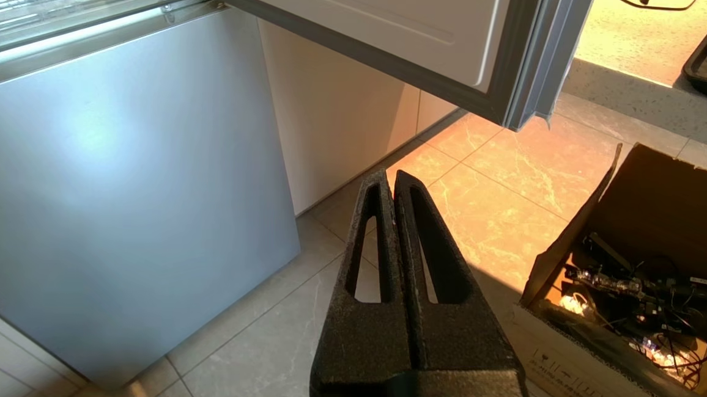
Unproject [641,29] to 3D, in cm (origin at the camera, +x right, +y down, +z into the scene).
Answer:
(36.3, -21.4, 48.4)

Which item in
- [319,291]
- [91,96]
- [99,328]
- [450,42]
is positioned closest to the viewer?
[450,42]

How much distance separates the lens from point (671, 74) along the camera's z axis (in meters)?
0.40

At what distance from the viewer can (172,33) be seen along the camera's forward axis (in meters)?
0.63

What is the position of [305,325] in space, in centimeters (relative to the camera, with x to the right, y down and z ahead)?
(-13.3, 34.4, 107.4)

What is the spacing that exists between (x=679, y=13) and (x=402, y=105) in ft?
2.78

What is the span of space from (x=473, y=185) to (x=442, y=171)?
129mm

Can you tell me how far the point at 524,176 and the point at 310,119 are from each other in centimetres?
84.6

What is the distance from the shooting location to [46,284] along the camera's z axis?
0.69 m

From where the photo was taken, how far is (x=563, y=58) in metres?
0.36

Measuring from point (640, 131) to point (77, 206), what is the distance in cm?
189.5

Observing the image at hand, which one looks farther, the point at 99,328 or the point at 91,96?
the point at 99,328

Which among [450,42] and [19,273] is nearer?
[450,42]

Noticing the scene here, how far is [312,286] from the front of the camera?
1.16 metres

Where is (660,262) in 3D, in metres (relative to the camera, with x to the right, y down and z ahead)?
(0.829, 0.174, 1.045)

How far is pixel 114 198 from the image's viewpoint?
2.297ft

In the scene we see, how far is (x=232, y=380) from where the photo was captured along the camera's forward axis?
987 millimetres

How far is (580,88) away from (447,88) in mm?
164

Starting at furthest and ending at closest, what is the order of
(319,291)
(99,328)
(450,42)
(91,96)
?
(319,291) → (99,328) → (91,96) → (450,42)

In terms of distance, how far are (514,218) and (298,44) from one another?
0.88 meters

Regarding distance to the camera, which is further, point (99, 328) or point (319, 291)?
point (319, 291)

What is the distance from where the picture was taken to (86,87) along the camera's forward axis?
1.917 ft

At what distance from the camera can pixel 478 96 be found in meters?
0.39
